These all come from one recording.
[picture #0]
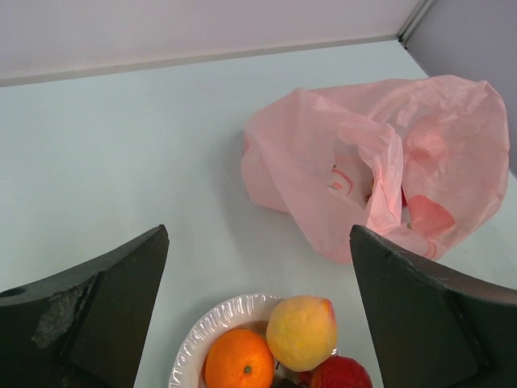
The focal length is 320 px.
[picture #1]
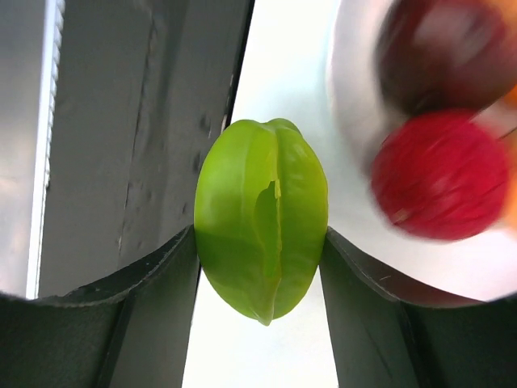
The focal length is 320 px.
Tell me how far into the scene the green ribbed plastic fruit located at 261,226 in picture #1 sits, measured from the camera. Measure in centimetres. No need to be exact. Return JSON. {"value_cm": 12}
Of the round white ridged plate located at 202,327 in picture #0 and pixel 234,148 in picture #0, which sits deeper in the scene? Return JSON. {"value": "pixel 234,148 in picture #0"}
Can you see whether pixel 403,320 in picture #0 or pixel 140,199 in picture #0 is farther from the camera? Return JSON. {"value": "pixel 140,199 in picture #0"}
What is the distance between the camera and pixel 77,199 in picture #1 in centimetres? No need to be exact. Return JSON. {"value_cm": 23}
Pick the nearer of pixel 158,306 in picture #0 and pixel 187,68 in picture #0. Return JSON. {"value": "pixel 158,306 in picture #0"}
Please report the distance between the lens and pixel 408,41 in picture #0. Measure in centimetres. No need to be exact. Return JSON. {"value_cm": 88}
